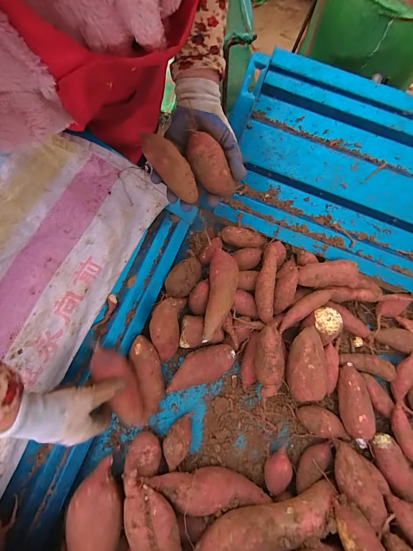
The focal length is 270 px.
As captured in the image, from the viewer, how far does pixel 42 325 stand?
422 mm

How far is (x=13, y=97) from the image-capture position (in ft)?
0.619

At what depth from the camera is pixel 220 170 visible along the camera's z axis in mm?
387

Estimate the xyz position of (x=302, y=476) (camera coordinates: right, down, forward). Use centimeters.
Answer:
(16.1, 33.6, 45.7)

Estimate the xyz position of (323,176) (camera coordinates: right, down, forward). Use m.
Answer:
(0.222, -0.186, 0.514)

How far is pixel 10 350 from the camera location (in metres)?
0.405

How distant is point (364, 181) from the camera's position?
1.657 ft

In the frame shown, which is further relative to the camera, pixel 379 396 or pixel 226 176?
pixel 379 396

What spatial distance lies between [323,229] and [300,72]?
11.09 inches

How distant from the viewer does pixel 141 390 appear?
0.450 m

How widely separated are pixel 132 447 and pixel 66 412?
17.8 centimetres

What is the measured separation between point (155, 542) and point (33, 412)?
10.32 inches

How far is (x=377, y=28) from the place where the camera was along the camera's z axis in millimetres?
656

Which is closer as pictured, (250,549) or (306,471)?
(250,549)

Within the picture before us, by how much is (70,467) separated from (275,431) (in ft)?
1.173

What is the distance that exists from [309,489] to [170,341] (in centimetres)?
31.8

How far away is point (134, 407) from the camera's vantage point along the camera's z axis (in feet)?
1.377

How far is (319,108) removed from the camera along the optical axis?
19.81 inches

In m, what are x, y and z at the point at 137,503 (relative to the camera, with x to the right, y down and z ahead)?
(-0.102, 0.336, 0.402)

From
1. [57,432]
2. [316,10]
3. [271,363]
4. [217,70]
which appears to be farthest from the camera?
[316,10]

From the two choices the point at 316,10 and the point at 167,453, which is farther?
the point at 316,10

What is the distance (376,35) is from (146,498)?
1.076 metres

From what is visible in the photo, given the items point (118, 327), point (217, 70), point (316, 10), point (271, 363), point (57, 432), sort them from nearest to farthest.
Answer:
point (57, 432), point (217, 70), point (271, 363), point (118, 327), point (316, 10)
